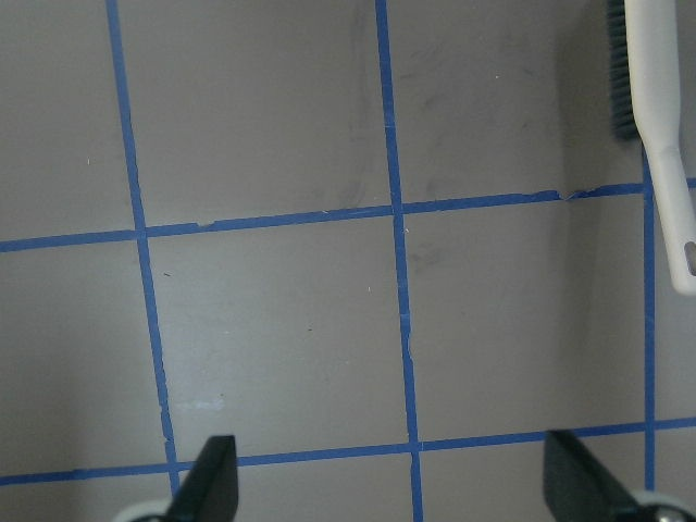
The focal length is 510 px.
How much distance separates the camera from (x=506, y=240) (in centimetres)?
47.9

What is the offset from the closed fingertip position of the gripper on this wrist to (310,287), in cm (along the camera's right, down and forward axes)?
(-5.0, -3.4, 32.5)

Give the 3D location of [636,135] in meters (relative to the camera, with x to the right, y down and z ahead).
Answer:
(0.265, -0.117, 0.464)

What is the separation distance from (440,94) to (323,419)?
33.2 centimetres

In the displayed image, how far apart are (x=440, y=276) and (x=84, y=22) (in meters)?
0.400

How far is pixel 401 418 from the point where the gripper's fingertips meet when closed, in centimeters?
35.9

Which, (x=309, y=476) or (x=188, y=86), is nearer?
(x=188, y=86)

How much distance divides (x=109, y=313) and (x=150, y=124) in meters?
0.185

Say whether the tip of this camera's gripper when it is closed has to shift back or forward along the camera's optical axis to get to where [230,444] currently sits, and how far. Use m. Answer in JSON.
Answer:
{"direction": "back", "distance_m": 0.020}

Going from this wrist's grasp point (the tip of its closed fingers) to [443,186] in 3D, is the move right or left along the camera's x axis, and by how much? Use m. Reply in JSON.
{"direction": "right", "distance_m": 0.075}

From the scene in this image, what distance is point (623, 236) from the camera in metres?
0.478

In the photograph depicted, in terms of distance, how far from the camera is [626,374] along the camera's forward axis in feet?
1.630

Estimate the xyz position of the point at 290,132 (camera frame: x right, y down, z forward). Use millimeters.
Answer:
(-54, -120, 465)

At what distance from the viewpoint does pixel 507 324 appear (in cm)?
49.0

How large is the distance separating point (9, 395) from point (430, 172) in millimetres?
468

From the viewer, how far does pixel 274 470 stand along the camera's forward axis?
0.511 metres

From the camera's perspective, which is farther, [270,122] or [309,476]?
[309,476]

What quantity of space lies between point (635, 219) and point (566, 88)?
0.139m

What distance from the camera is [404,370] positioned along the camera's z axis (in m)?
0.497

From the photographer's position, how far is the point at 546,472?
0.476 feet

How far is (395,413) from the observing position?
0.503 metres

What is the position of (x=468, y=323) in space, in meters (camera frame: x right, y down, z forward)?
(0.115, 0.059, 0.490)

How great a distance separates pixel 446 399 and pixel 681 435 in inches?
9.50

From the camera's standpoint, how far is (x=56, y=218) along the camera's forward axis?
0.476m
